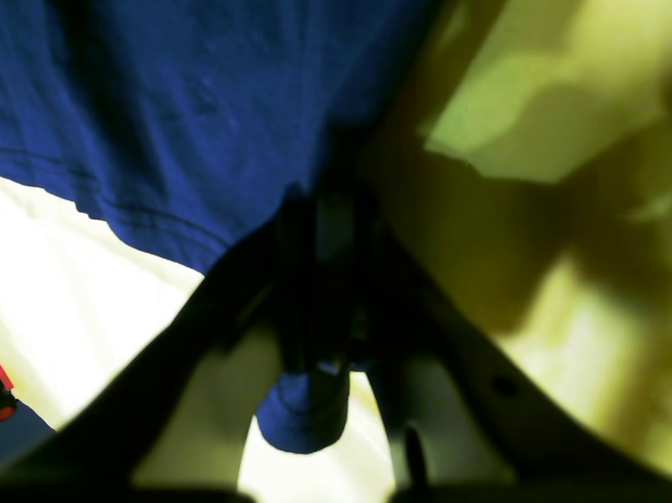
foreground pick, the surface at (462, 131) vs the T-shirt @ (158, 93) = surface at (462, 131)
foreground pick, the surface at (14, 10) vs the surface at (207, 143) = surface at (207, 143)
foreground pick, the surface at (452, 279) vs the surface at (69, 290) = surface at (452, 279)
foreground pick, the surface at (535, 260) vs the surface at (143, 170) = surface at (535, 260)
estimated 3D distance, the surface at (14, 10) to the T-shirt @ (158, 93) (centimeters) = 8
